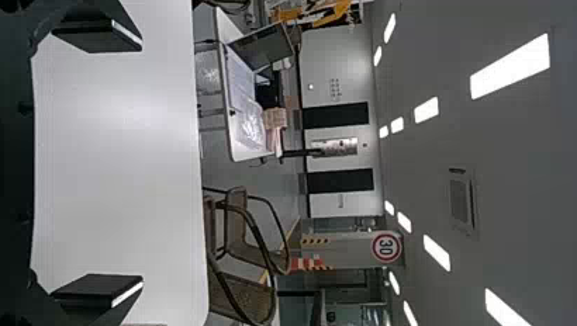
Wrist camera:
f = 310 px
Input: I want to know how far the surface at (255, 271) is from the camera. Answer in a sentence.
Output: The surface at (255, 271) appears at a camera distance of 440 centimeters.
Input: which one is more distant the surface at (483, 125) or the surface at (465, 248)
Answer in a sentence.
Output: Between the surface at (483, 125) and the surface at (465, 248), the one lying at greater depth is the surface at (465, 248).
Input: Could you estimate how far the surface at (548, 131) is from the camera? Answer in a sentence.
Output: The picture puts the surface at (548, 131) at a depth of 228 centimeters.
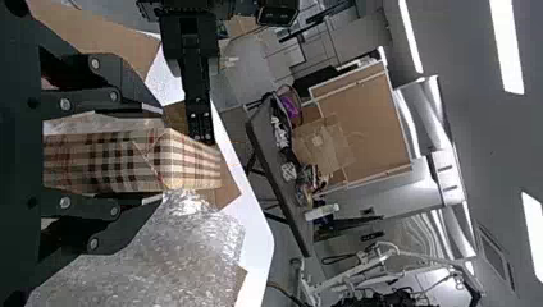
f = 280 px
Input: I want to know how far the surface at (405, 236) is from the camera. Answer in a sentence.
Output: The surface at (405, 236) appears at a camera distance of 461 centimeters.
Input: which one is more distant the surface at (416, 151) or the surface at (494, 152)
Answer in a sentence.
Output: Between the surface at (416, 151) and the surface at (494, 152), the one lying at greater depth is the surface at (416, 151).
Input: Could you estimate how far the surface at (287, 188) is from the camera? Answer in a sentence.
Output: The picture puts the surface at (287, 188) at a depth of 140 centimeters.
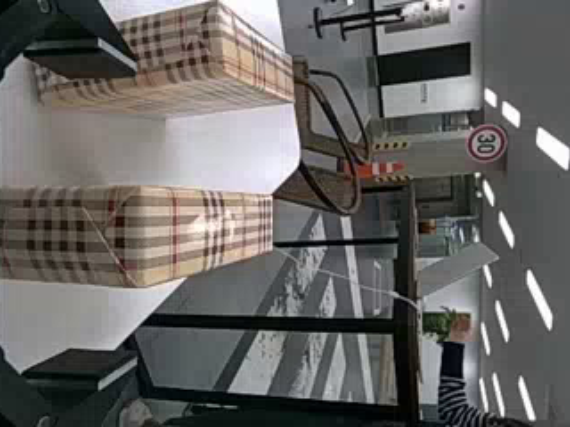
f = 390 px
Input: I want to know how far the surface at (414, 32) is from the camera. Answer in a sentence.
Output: The surface at (414, 32) appears at a camera distance of 933 centimeters.
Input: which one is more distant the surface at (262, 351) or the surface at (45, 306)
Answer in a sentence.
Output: Between the surface at (262, 351) and the surface at (45, 306), the one lying at greater depth is the surface at (262, 351).
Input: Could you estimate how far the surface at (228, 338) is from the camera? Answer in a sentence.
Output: The picture puts the surface at (228, 338) at a depth of 216 centimeters.
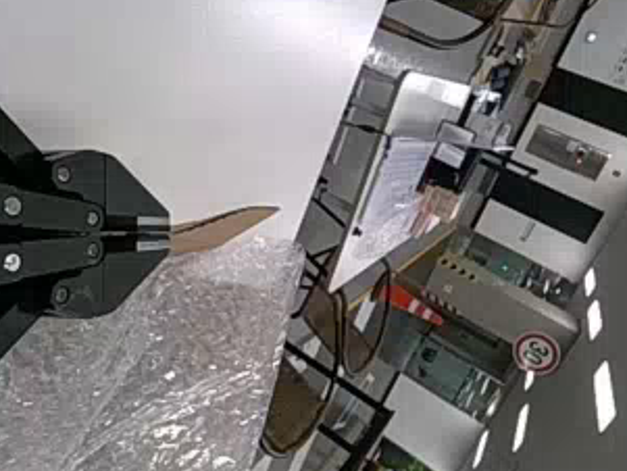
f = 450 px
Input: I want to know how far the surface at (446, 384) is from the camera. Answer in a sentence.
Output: The surface at (446, 384) appears at a camera distance of 1043 centimeters.
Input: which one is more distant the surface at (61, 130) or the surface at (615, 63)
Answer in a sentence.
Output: Between the surface at (61, 130) and the surface at (615, 63), the one lying at greater depth is the surface at (615, 63).
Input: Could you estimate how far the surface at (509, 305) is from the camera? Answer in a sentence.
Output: The picture puts the surface at (509, 305) at a depth of 764 centimeters.
